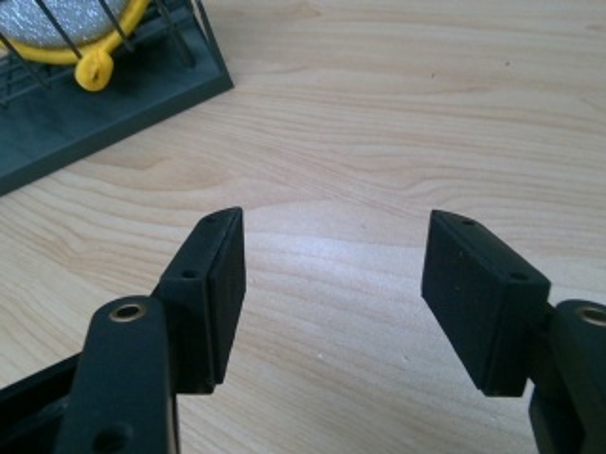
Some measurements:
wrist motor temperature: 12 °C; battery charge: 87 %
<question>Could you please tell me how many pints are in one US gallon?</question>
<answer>Eight pints</answer>
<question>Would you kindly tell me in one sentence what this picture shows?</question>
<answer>An open, empty black gripper is above a light wood-grain surface, with part of a dark wire rack holding a silvery item with yellow trim in the corner.</answer>
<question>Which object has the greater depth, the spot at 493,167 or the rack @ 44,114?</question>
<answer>The rack @ 44,114</answer>
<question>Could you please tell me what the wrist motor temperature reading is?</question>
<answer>The wrist motor temperature is 12 °C.</answer>
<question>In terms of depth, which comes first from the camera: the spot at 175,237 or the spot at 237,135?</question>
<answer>The spot at 175,237</answer>
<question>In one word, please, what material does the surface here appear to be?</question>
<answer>Wood</answer>
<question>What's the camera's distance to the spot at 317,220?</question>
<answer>Approx. 201 millimeters</answer>
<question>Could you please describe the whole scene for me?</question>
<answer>The two black fingers of an open gripper reach in from the bottom of the view, with nothing held between them. Below them is a pale surface with a wood-grain pattern. In the top left corner there is a dark rack or basket with thin bars, holding a silvery, sparkly item with a yellow edge and a small yellow loop.</answer>
